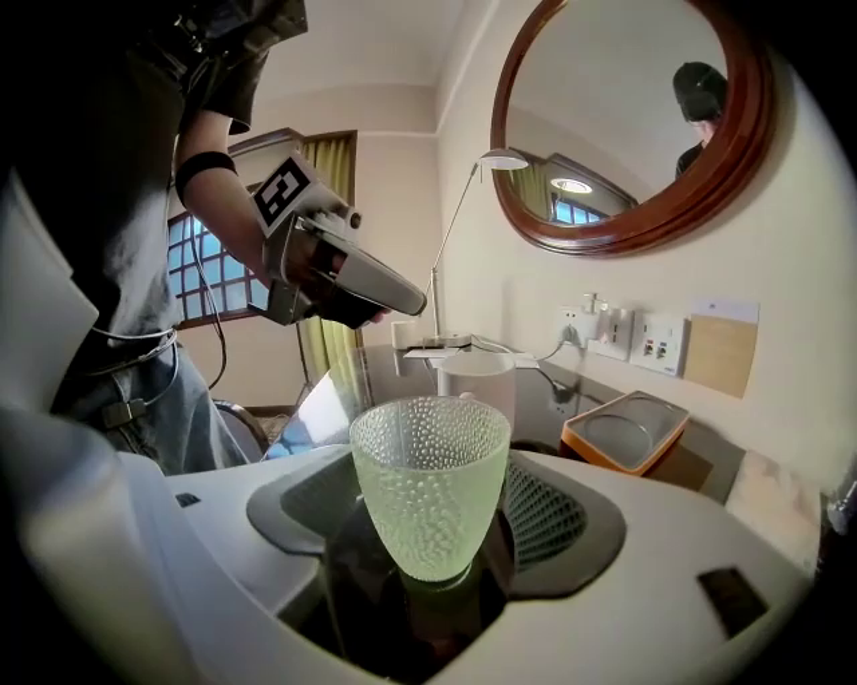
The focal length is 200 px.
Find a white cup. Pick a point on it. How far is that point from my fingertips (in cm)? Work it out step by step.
Where the fingertips would meet: at (419, 442), depth ≈ 10.7 cm
White cup: at (484, 376), depth ≈ 17.6 cm
Ahead = object depth - fingertip depth = 17.6 - 10.7 = 6.9 cm
Right of the fingertips ≈ 5.4 cm
Down from the fingertips ≈ -2.7 cm
Straight-line distance = √(ahead² + right² + down²) = √(6.9² + 5.4² + (-2.7)²) = 9.2 cm
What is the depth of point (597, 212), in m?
0.27
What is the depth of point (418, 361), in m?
0.54
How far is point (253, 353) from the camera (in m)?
1.44
